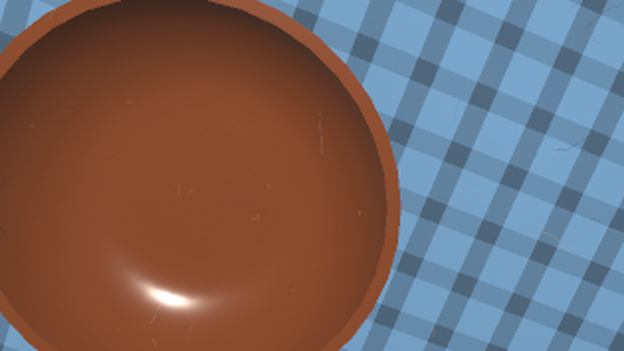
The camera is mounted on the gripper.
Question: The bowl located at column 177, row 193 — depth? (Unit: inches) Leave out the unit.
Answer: 5.9

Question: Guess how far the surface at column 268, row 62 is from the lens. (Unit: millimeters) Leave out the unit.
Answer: 135

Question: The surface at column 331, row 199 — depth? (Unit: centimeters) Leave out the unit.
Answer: 14.4

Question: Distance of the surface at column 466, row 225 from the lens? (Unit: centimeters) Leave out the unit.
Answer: 15.0

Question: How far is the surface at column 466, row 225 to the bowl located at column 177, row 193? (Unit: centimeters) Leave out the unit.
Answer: 7.4

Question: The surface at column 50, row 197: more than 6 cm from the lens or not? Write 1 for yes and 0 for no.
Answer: 1

